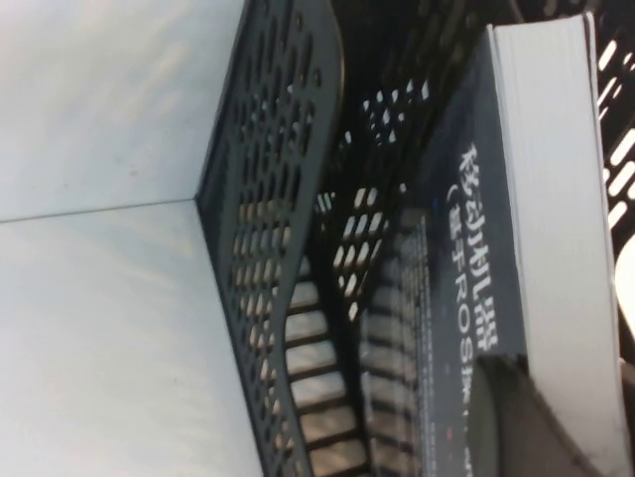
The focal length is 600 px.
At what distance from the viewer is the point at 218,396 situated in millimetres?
454

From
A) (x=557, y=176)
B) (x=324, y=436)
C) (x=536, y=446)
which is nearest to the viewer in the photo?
(x=536, y=446)

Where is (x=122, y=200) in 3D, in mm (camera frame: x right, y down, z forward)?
(-148, -36, 465)

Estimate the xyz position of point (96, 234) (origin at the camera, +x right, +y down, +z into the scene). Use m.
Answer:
(-0.169, -0.010, 0.468)

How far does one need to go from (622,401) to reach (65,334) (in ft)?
1.362

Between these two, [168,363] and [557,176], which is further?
[168,363]

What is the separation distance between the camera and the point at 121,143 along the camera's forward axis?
1.321 ft

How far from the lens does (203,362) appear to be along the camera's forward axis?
1.507ft

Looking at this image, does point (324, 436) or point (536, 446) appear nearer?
point (536, 446)

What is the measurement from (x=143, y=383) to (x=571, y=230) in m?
0.387

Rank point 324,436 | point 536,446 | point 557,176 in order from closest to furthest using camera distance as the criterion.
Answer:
point 536,446, point 557,176, point 324,436

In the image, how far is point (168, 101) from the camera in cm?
37.3

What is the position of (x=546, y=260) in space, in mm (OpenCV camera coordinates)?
(44, 3, 115)

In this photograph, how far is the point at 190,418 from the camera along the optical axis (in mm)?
443

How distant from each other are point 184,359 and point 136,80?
21.2cm

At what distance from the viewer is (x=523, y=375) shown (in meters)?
0.105

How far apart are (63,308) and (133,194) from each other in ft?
0.325

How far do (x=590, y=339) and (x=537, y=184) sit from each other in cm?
3.0

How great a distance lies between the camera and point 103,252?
46.5 cm

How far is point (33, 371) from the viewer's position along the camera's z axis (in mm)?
428

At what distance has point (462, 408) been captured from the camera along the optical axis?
147 mm

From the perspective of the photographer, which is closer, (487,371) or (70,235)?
(487,371)

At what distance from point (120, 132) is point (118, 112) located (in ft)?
0.076
